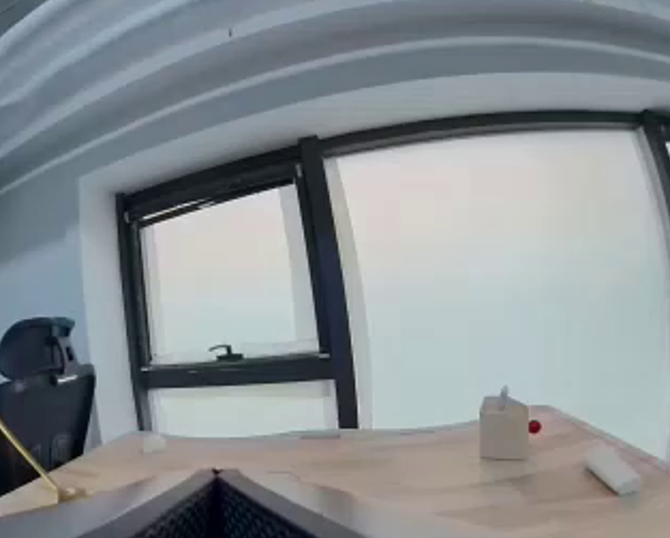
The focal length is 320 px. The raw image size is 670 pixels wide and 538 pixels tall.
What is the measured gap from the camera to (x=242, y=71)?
105.4 centimetres

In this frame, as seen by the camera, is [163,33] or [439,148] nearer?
[163,33]

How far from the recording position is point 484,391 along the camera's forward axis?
1.194 metres

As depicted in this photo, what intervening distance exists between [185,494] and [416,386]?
4.065ft

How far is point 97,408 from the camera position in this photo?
884 mm

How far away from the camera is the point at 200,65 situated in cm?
99.9

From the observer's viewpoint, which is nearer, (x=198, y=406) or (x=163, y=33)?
(x=163, y=33)

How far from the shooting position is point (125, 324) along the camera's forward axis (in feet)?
3.788

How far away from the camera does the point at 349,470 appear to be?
24.50 inches

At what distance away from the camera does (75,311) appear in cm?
93.0

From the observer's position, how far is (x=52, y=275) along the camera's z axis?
0.960 metres

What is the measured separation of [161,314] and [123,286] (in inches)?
8.43

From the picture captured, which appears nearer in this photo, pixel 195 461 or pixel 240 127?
pixel 195 461

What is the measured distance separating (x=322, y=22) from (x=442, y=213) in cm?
79.2

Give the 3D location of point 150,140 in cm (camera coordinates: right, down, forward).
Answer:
(-64.4, -50.0, 103.1)

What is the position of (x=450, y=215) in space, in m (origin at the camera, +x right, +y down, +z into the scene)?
(0.447, -0.206, 1.294)

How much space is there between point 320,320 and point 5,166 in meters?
1.652
